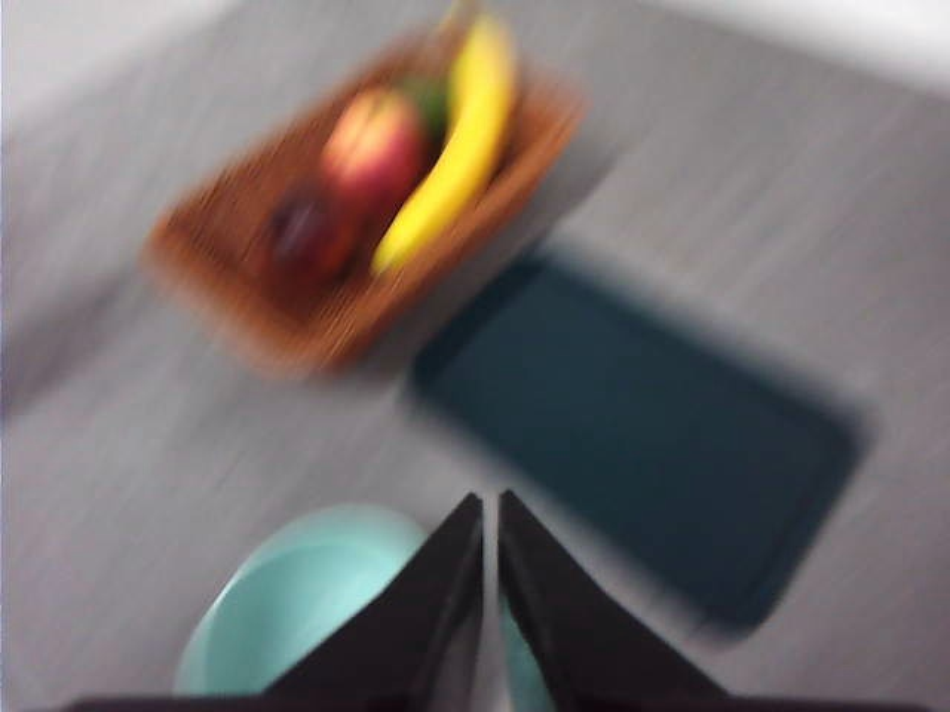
length of the tray located at <639, 430>	10.6in
the plum located at <308, 229>–the teal bowl located at <299, 608> distance	9.9in
the tray located at <639, 430> camera depth	16.8in
the teal bowl located at <299, 608> camera depth	14.2in
the plum located at <308, 229> range from camera	18.5in
